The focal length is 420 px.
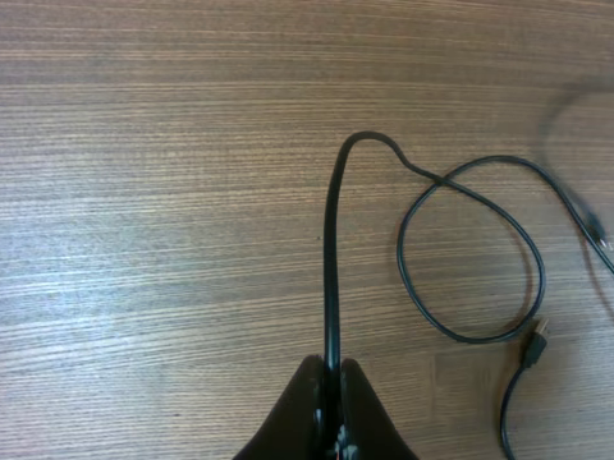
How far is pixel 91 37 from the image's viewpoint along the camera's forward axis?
26.7cm

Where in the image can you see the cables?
(330, 257)

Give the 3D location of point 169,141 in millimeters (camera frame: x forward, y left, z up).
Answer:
(262, 84, 55)

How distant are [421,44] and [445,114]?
5.4 cm

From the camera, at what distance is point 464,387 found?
0.844 ft

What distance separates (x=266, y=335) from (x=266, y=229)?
0.064 meters

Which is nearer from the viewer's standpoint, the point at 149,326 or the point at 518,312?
the point at 149,326

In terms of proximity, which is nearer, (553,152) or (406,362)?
(406,362)

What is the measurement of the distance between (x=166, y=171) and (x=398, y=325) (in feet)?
0.565

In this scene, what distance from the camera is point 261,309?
25.2 cm

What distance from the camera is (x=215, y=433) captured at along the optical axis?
0.787ft

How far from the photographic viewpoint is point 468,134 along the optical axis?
0.283 metres

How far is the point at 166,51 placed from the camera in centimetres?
27.0

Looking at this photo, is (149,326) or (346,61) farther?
(346,61)

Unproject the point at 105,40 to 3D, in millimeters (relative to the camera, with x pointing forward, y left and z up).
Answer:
(268, 126, 119)

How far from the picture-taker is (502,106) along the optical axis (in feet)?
0.948

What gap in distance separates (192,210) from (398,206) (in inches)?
5.13

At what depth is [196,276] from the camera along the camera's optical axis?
0.252m
